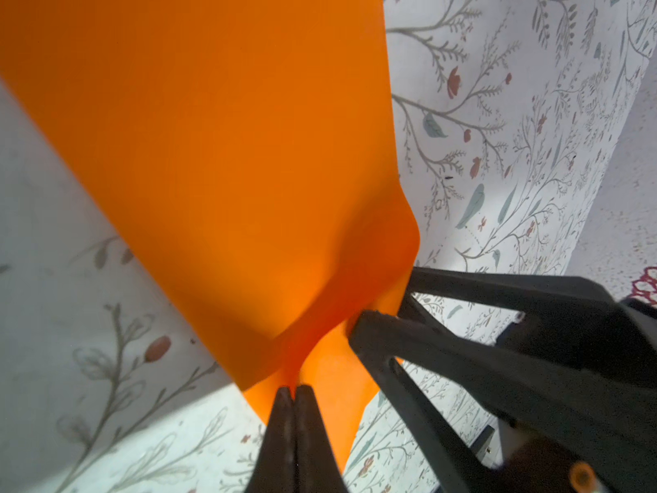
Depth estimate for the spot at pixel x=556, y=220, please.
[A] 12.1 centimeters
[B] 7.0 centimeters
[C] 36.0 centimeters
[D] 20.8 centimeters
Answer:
C
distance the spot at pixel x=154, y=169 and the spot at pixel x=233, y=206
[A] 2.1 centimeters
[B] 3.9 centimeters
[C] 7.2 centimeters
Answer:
A
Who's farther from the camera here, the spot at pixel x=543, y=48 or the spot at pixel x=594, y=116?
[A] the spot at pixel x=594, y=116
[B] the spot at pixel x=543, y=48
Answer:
A
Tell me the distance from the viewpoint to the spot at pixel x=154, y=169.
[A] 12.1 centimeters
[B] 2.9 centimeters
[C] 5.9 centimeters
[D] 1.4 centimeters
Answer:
C
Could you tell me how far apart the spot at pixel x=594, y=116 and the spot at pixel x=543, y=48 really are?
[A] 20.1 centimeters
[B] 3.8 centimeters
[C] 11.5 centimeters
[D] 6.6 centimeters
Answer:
A
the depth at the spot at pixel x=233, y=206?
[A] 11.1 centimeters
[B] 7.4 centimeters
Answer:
B
